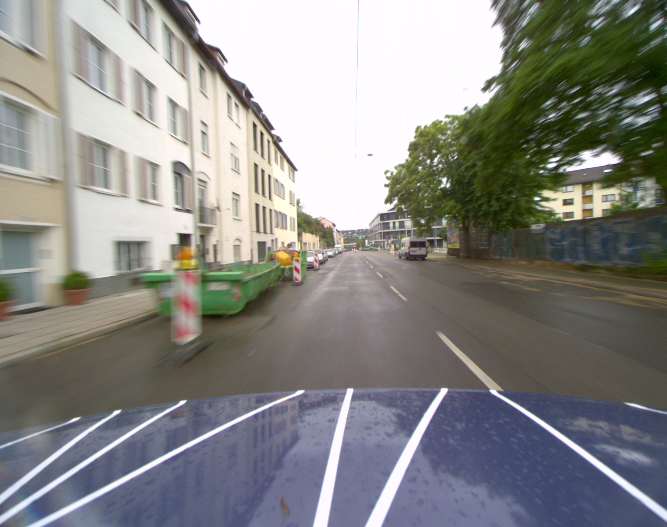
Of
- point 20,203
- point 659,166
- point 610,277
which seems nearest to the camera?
point 20,203

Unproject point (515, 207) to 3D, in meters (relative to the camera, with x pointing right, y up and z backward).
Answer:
(11.57, 3.60, -16.84)

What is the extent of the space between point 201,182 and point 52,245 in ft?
27.9

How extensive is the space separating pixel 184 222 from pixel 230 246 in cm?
475

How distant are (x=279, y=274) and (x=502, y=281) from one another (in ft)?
33.0

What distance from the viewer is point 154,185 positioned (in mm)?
12027

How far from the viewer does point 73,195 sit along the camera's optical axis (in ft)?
28.0

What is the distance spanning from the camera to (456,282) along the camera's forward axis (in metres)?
12.7

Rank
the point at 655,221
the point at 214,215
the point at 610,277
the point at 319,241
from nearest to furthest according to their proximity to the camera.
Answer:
1. the point at 655,221
2. the point at 610,277
3. the point at 214,215
4. the point at 319,241

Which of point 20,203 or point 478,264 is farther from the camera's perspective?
point 478,264

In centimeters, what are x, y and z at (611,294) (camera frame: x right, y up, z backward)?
(841, -94, -796)

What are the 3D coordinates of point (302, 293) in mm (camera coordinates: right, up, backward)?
(-1115, -1095, -10619)

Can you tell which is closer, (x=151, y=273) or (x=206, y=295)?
(x=206, y=295)

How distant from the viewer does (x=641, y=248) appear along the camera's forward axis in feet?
30.2

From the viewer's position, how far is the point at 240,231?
19908 mm

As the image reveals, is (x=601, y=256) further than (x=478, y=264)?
No

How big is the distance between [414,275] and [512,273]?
514cm

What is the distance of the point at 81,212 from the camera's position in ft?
28.8

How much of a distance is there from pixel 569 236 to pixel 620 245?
2762 mm

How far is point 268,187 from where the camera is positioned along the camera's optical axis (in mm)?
25709

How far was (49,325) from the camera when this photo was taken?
6.74 metres

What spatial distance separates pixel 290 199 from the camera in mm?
35970

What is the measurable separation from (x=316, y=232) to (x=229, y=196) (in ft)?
126
